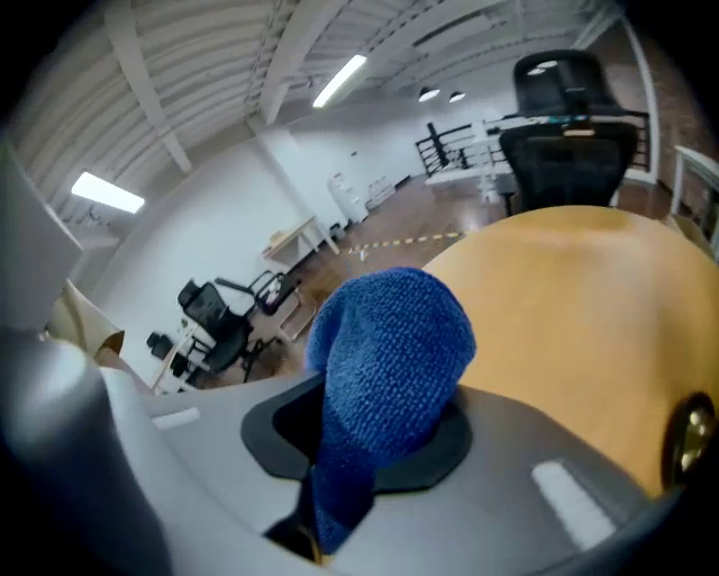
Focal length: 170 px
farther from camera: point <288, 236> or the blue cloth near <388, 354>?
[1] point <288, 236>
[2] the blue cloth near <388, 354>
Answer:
1
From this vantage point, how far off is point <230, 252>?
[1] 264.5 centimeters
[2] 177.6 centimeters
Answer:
1
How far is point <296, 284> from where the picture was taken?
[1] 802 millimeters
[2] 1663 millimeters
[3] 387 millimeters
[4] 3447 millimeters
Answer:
2
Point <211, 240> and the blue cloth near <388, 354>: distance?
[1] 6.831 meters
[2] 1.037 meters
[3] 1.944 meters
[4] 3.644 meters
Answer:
4
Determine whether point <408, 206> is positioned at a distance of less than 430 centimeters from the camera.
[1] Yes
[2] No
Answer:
1
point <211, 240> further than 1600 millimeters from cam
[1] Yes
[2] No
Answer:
1
